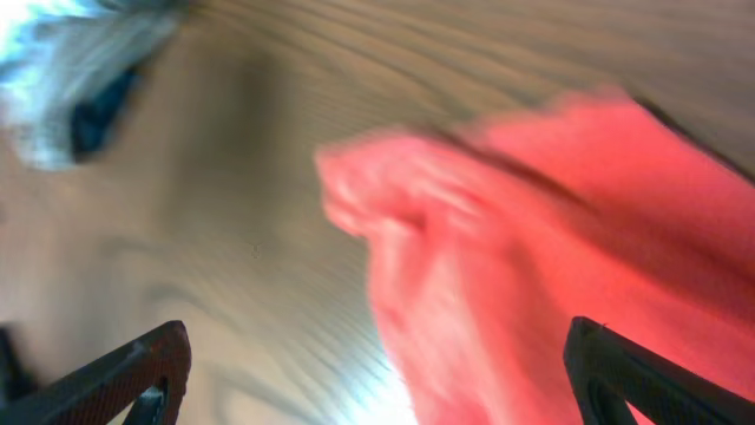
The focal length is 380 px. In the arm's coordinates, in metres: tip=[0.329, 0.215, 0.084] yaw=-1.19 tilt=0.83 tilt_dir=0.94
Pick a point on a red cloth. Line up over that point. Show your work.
Red cloth: at (549, 223)
Going straight down, the gripper lands at: (479, 332)
Gap right in the picture ≈ 0.034 m
Gap up in the picture ≈ 0.047 m
Picture right, in the arm's axes = (cos(yaw), sin(yaw)) = (cos(-1.19), sin(-1.19)) = (0.372, -0.928)
Picture up, in the arm's axes = (-sin(yaw), cos(yaw)) = (0.928, 0.372)
Move = gap right × picture right + gap up × picture up = 0.034 × (0.372, -0.928) + 0.047 × (0.928, 0.372) = (0.056, -0.014) m
Goal = tip + move = (0.329, 0.215) + (0.056, -0.014) = (0.385, 0.201) m
Length of the move = √(0.056² + (-0.014)²) = 0.058 m
Lined up already (within 0.02 m)? 0.058 ≥ 0.02, so no
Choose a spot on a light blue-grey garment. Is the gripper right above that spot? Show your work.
Light blue-grey garment: at (72, 40)
Going straight down, the gripper lands at: (479, 332)
Gap right in the picture ≈ -0.353 m
Gap up in the picture ≈ 0.253 m
Picture right, in the arm's axes = (cos(yaw), sin(yaw)) = (cos(-1.19), sin(-1.19)) = (0.372, -0.928)
Picture up, in the arm's axes = (-sin(yaw), cos(yaw)) = (0.928, 0.372)
Move = gap right × picture right + gap up × picture up = -0.353 × (0.372, -0.928) + 0.253 × (0.928, 0.372) = (0.103, 0.422) m
Goal = tip + move = (0.329, 0.215) + (0.103, 0.422) = (0.432, 0.637) m
Length of the move = √(0.103² + 0.422²) = 0.434 m
Lined up (within 0.02 m)? 0.434 ≥ 0.02, so no
